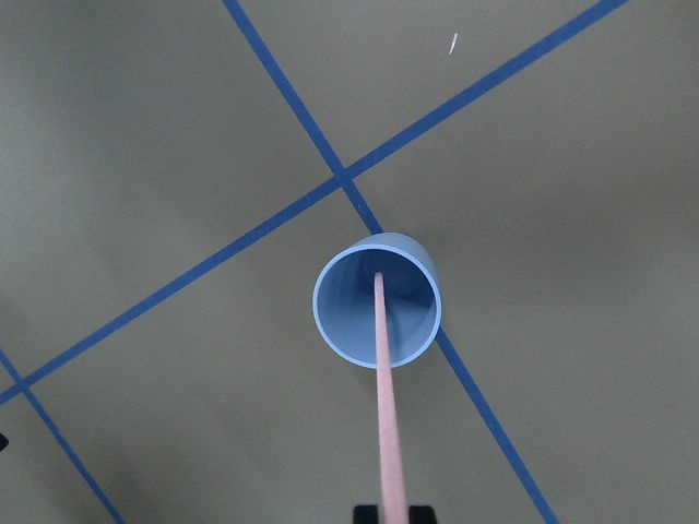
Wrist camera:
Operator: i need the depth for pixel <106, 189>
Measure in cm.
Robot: 44.0
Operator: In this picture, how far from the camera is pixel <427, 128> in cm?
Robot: 37.4
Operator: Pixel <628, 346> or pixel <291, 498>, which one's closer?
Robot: pixel <628, 346>
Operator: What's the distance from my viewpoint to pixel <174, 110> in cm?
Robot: 41.1
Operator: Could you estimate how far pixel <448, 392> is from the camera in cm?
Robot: 42.1
